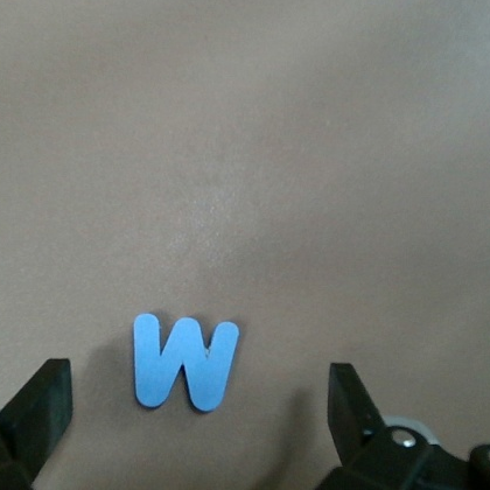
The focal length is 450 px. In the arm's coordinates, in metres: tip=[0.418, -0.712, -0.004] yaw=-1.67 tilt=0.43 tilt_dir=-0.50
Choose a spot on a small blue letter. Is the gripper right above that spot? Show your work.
Small blue letter: pixel (184, 361)
Spot straight below the gripper: (200, 385)
Gap right in the image ≈ -0.006 m
Gap up in the image ≈ 0.008 m
Image right, in the arm's axes = (cos(yaw), sin(yaw)) = (cos(-1.67), sin(-1.67)) = (-0.099, -0.995)
Image up, in the arm's axes = (-sin(yaw), cos(yaw)) = (0.995, -0.099)
Move = gap right × image right + gap up × image up = -0.006 × (-0.099, -0.995) + 0.008 × (0.995, -0.099) = (0.009, 0.005) m
Goal = tip + move = (0.418, -0.712) + (0.009, 0.005) = (0.427, -0.707) m
Length of the move = √(0.009² + 0.005²) = 0.010 m
Lined up (within 0.02 m)? 0.010 < 0.02, so yes
